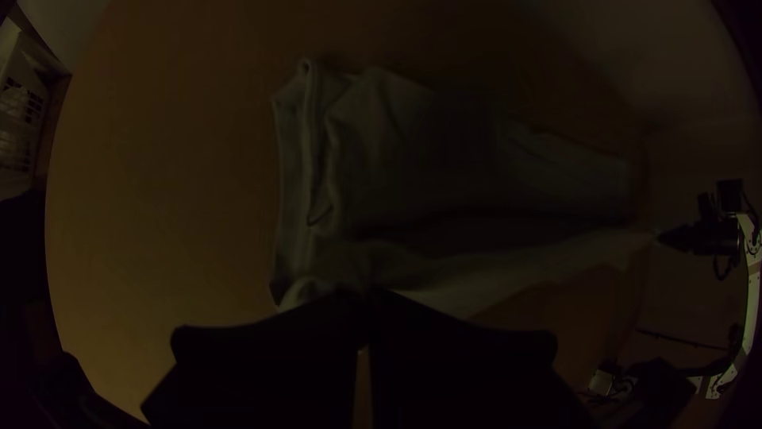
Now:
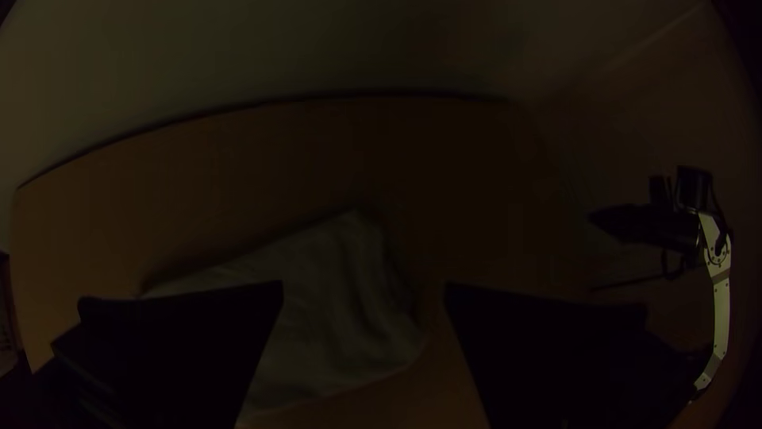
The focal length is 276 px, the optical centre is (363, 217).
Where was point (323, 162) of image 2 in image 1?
[530, 64]
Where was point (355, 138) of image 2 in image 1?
[551, 63]
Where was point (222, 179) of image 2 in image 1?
[451, 25]
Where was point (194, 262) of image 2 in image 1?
[410, 75]
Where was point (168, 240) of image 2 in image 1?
[383, 43]
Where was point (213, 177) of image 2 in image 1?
[442, 20]
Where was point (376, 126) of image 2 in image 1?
[563, 64]
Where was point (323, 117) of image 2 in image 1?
[529, 33]
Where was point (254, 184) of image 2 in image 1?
[479, 45]
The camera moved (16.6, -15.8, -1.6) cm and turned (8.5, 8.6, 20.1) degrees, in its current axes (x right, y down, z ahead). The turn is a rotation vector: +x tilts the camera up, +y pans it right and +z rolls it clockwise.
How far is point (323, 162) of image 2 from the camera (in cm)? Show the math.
Match in image 1: (530, 64)
Lens distortion: too large to triangulate
Estimated depth ≈ 37.3 cm
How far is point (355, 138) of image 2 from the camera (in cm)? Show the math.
Match in image 1: (551, 63)
Lens distortion: too large to triangulate
Estimated depth ≈ 40.2 cm
